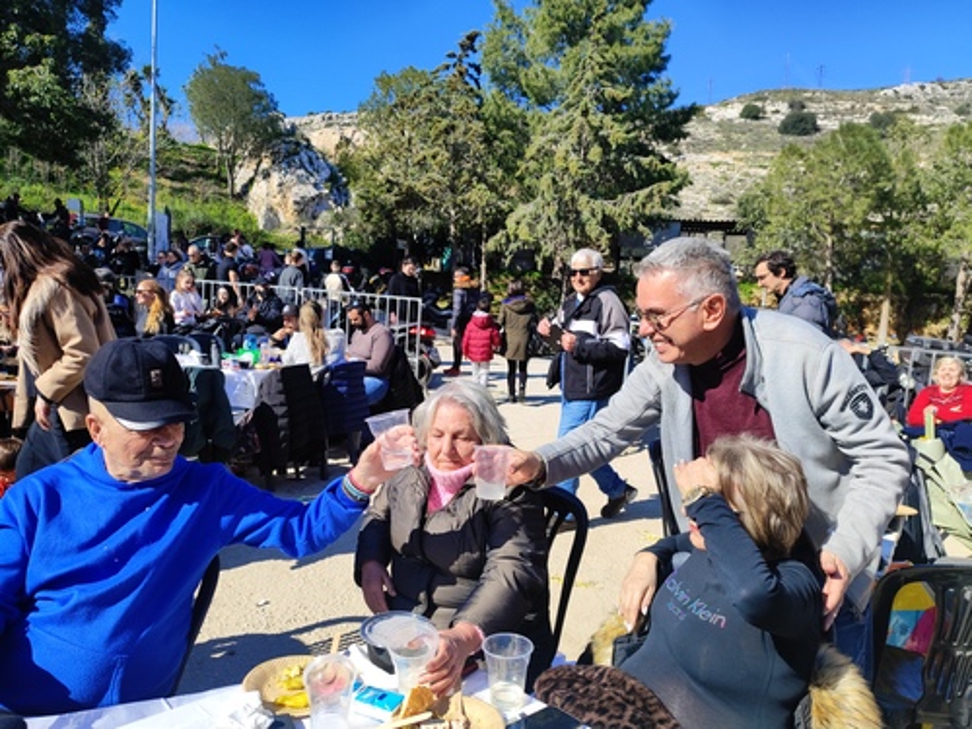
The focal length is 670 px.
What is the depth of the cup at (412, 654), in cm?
101.0
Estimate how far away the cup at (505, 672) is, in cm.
107.0
